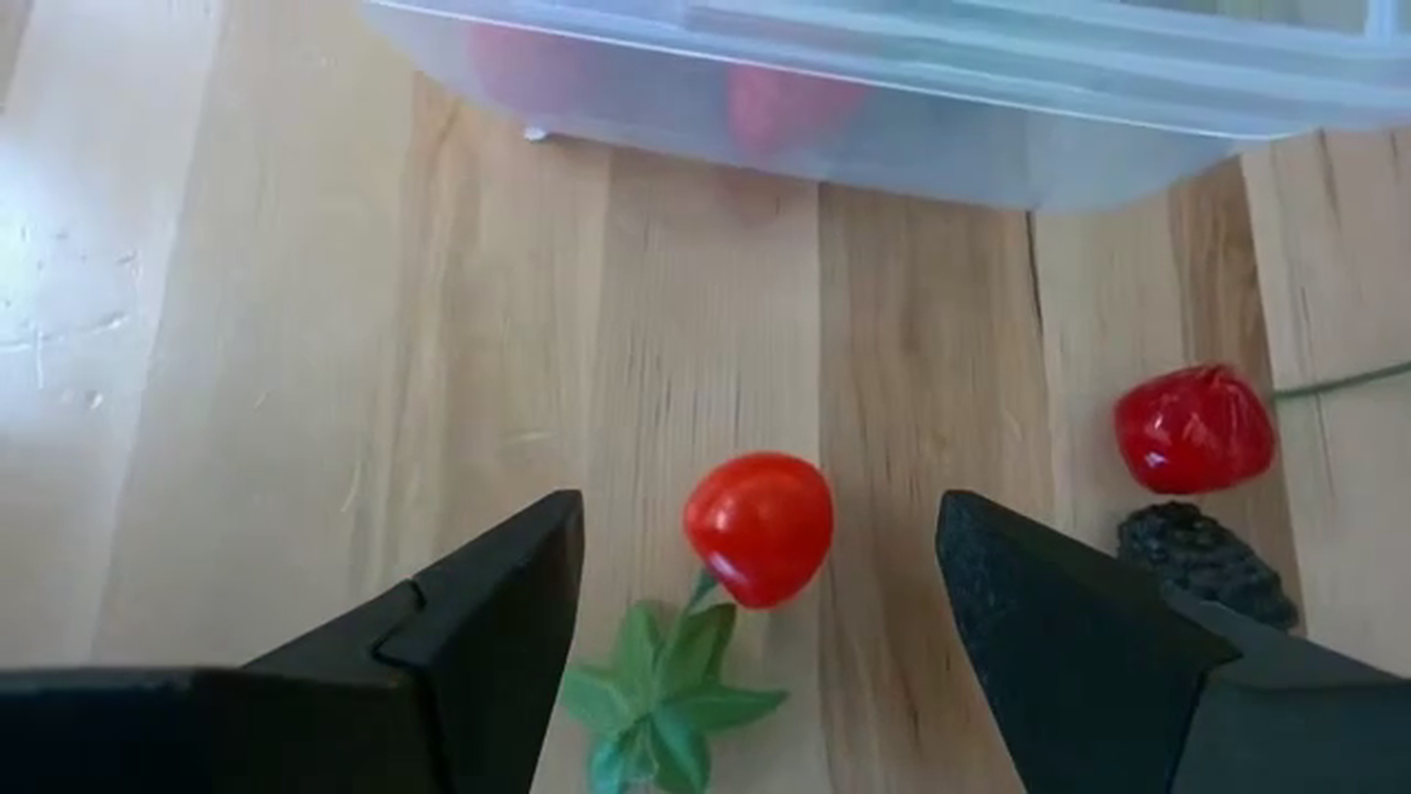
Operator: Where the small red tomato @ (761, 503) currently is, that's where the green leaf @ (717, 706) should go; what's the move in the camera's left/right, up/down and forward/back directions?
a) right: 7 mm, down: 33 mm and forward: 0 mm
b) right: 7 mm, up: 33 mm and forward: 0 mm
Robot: b) right: 7 mm, up: 33 mm and forward: 0 mm
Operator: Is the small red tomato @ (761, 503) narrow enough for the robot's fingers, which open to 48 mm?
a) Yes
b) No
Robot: a) Yes
